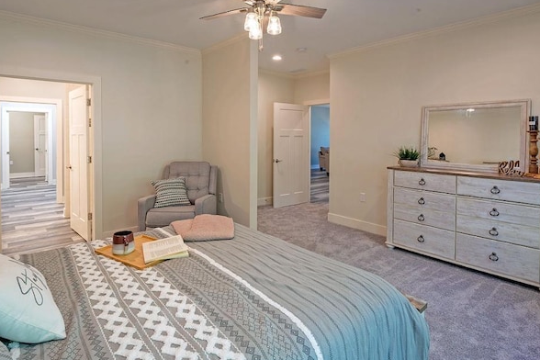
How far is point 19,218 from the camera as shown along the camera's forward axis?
5504 millimetres

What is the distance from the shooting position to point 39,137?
1075 centimetres

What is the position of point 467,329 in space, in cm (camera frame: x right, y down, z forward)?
(137, 104, 234)

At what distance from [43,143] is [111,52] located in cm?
843

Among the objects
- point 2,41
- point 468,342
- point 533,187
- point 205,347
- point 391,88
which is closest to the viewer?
point 205,347

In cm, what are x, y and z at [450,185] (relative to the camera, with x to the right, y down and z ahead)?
(183, 6, 344)

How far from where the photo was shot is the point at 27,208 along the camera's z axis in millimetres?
6214

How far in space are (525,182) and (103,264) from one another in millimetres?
3319

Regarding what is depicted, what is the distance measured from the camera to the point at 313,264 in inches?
67.1

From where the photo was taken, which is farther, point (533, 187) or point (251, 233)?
point (533, 187)

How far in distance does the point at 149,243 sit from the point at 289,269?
0.85 metres

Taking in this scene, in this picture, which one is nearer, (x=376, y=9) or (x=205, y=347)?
(x=205, y=347)

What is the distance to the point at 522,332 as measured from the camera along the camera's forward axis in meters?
2.29

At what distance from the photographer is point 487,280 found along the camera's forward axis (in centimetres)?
313

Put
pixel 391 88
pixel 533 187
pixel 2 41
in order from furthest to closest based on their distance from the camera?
pixel 391 88
pixel 2 41
pixel 533 187

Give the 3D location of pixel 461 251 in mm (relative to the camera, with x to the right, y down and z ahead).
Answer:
(1914, 712, 3384)

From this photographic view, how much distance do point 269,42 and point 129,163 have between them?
244cm

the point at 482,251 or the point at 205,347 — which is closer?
the point at 205,347

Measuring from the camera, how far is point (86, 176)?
4.33 m

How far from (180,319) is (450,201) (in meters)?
3.12

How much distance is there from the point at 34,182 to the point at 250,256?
33.8 ft

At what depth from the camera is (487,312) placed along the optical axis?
2557mm

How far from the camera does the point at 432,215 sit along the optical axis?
360cm
